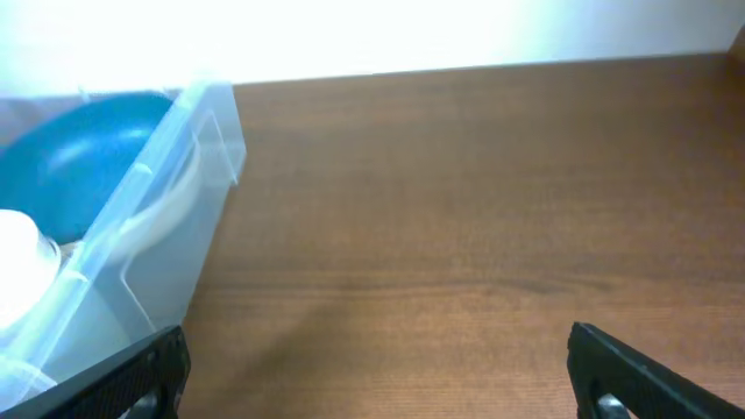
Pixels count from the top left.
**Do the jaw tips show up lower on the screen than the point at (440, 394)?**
no

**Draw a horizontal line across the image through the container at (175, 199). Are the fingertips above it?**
no

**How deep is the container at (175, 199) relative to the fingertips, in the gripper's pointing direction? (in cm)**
19.0 centimetres

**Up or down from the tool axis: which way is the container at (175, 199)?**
down

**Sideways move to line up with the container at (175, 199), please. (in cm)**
14.9 centimetres to the left

